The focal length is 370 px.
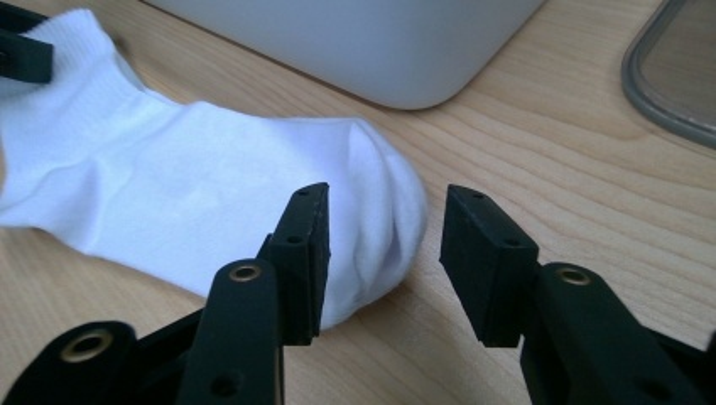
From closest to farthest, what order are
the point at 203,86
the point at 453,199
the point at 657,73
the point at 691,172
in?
the point at 453,199 < the point at 691,172 < the point at 657,73 < the point at 203,86

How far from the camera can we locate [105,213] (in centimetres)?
16.3

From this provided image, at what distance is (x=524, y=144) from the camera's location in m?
0.15

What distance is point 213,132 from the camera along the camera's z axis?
0.540ft

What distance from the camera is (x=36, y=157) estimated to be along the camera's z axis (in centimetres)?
18.9

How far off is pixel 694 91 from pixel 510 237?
14.7 cm

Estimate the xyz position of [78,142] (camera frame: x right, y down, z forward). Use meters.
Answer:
(-0.146, -0.031, 0.190)

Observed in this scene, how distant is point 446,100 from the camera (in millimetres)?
175

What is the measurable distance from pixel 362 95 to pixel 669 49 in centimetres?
14.3

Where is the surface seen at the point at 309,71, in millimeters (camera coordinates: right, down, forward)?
(-24, -67, 187)

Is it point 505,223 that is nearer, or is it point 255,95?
point 505,223

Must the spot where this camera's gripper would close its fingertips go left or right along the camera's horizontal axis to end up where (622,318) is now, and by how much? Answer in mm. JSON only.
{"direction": "right", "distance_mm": 34}

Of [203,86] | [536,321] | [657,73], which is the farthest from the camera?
[203,86]

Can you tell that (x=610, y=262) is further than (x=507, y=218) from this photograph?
Yes

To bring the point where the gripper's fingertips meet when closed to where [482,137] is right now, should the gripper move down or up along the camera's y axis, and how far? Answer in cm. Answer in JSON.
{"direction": "up", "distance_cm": 3.5}

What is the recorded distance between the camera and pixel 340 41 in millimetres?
152

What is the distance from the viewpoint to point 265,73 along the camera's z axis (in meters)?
0.21

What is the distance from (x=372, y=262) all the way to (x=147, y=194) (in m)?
0.11

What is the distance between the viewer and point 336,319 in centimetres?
10.8

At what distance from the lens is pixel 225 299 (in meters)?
0.06

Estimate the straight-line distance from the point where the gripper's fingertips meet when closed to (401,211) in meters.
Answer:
0.01

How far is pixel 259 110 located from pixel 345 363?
0.13m

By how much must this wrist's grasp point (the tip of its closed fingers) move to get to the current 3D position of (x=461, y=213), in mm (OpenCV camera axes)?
(16, -4, -25)

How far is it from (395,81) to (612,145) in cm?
9.2

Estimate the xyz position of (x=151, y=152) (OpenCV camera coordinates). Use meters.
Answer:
(-0.096, -0.023, 0.170)

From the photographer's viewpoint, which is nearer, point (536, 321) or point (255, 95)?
point (536, 321)

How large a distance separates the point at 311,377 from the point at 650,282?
0.12 metres
